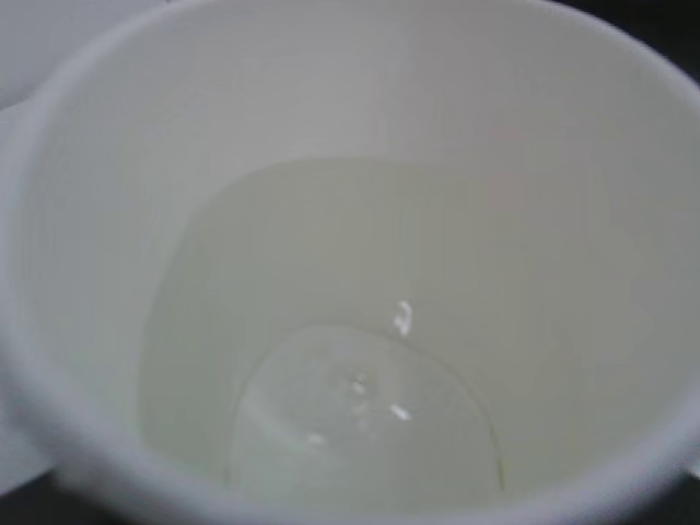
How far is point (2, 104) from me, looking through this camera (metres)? 0.391
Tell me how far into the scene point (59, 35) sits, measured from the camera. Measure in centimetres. 40.9
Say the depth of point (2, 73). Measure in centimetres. 38.2
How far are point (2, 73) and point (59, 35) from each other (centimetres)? 5.3
